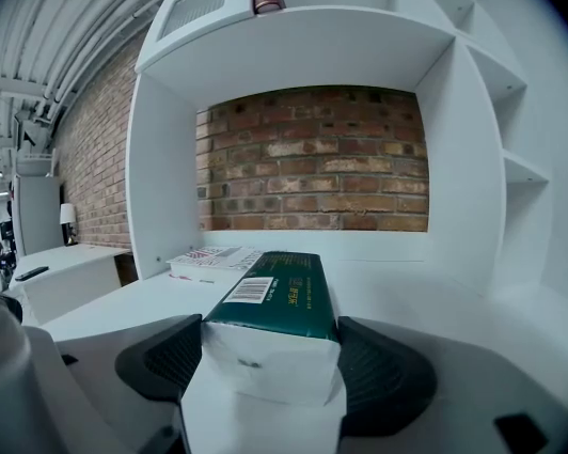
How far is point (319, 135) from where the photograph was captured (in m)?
0.471

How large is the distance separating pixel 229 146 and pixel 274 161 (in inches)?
6.97

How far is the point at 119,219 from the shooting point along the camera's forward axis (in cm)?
65.4

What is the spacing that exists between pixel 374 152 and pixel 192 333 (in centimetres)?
58.4

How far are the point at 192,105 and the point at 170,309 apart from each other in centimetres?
59.3

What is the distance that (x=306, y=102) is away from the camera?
46.0 cm

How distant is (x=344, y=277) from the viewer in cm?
31.5

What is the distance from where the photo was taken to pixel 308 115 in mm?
467

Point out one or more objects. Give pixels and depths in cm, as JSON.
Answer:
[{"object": "brick wall", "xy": [314, 157], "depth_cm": 48.3}, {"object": "shelf side panel", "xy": [168, 185], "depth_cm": 35.7}]

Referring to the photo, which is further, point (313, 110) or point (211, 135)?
point (211, 135)

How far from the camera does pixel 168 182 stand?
35.6cm

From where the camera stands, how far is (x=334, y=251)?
16.76 inches

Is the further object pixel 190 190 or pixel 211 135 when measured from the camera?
pixel 211 135

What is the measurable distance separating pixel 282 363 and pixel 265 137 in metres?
0.567

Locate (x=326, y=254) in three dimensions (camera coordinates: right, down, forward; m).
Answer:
(0.115, 0.075, 0.430)

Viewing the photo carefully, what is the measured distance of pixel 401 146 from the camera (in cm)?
43.6

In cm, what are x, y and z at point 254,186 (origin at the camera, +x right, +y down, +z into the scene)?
(-9.6, -13.5, 52.0)

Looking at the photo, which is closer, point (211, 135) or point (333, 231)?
point (333, 231)
